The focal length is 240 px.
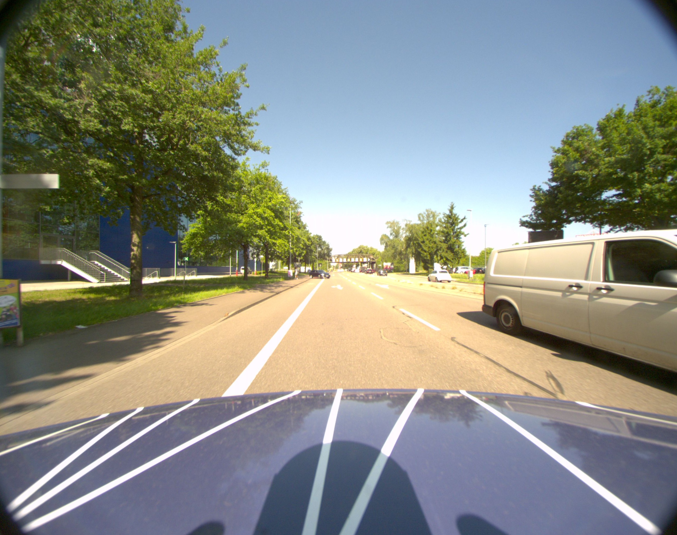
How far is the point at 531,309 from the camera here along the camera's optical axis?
14.2 ft

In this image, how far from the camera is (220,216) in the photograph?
49.2 feet

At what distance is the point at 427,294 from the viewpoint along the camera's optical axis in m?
13.5

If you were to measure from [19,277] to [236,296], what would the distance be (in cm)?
1929

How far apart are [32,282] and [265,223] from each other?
1924 cm

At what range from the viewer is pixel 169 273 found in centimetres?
3516

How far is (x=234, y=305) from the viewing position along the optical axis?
10293 millimetres

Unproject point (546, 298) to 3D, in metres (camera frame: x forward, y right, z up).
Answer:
(4.07, 3.58, -0.53)

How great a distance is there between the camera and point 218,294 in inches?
514

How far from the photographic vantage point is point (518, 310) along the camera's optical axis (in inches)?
184

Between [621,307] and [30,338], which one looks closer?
[621,307]

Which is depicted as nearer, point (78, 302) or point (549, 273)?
point (549, 273)

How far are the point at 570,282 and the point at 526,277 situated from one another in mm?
943

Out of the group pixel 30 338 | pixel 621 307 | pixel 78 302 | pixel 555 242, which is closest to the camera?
pixel 621 307

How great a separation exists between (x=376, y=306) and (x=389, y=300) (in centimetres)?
188

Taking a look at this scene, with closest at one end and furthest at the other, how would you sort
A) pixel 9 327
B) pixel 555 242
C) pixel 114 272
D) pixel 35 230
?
pixel 9 327, pixel 555 242, pixel 114 272, pixel 35 230

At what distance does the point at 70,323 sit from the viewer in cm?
584

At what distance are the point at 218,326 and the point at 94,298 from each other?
11017 mm

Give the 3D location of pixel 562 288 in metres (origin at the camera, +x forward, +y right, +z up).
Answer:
(3.58, 3.39, -0.32)

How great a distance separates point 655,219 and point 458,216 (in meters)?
25.9

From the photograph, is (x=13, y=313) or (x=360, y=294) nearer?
(x=13, y=313)

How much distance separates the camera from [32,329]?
222 inches

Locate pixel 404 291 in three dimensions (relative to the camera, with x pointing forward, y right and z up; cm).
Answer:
(1557, 434, -160)
